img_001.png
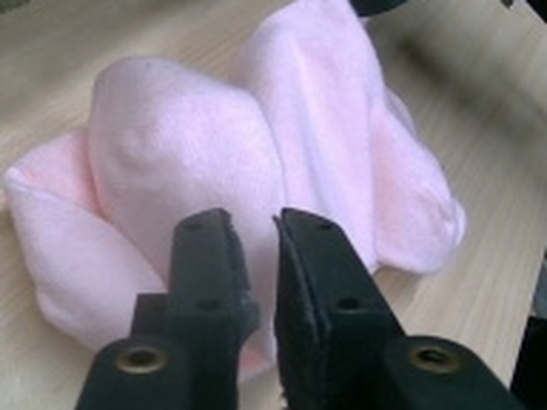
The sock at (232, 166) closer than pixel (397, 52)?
yes
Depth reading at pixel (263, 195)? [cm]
11.8 cm
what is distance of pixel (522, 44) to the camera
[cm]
39.5 cm
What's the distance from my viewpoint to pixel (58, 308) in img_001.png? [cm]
10.8 cm
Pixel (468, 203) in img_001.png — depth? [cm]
26.8 cm
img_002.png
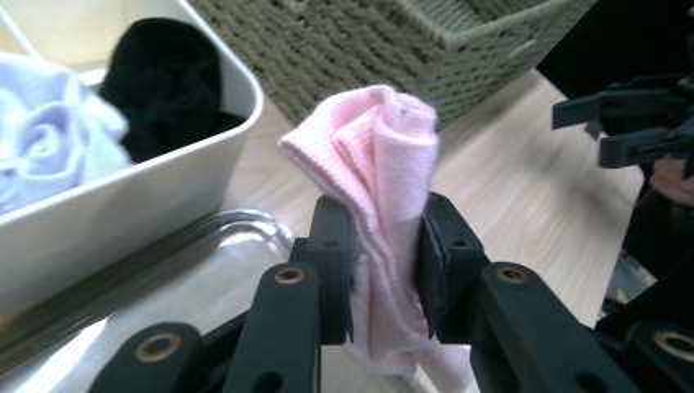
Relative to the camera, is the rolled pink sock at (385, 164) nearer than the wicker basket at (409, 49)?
yes
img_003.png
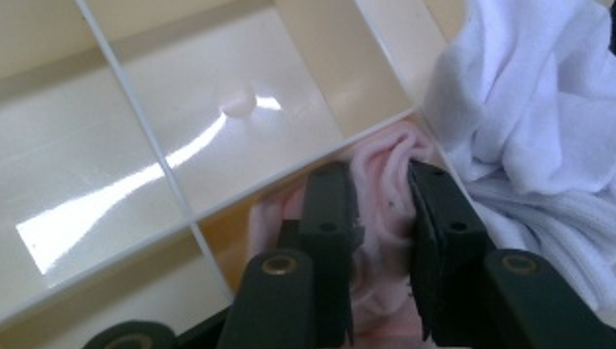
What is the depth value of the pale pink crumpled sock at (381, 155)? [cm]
9.2 cm
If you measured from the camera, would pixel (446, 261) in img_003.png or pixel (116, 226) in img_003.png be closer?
pixel (446, 261) in img_003.png
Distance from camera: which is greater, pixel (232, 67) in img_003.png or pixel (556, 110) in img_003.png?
pixel (232, 67) in img_003.png
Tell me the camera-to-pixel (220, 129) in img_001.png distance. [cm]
11.4 cm
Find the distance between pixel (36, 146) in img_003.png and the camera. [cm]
12.4 cm
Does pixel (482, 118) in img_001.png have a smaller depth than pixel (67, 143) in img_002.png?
no
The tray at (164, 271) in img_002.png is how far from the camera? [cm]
17.3 cm
